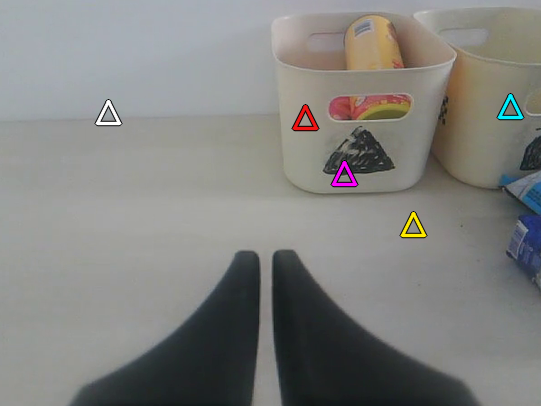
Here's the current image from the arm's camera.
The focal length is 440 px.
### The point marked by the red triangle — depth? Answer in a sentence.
From the viewpoint of this photo, the point marked by the red triangle is 43.5 centimetres away.

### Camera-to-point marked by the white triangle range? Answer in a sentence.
In this image, the depth of the point marked by the white triangle is roughly 68.4 centimetres.

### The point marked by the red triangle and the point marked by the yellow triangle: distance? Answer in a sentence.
distance from the point marked by the red triangle to the point marked by the yellow triangle is roughly 15.3 centimetres

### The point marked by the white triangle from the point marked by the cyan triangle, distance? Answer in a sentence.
Going straight from the point marked by the white triangle to the point marked by the cyan triangle covers 54.7 centimetres.

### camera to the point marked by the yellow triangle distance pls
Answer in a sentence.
The distance from the camera to the point marked by the yellow triangle is 45.5 centimetres.

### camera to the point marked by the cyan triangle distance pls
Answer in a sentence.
The point marked by the cyan triangle appears at a camera distance of 42.3 centimetres.

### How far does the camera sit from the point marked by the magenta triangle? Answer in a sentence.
The distance from the camera to the point marked by the magenta triangle is 47.2 centimetres.

